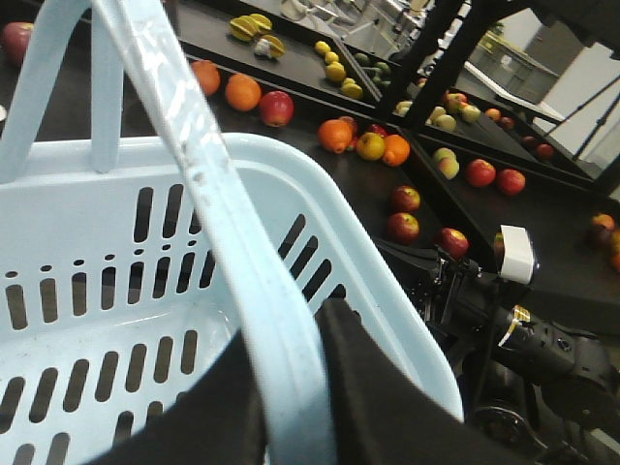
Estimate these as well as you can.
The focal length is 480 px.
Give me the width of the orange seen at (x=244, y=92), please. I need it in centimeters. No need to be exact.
9 centimeters
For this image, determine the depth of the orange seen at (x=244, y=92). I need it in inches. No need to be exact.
47 inches
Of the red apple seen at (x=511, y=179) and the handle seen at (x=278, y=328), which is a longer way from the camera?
the red apple
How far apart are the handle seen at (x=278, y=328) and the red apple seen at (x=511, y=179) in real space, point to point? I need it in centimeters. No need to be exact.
167 centimeters
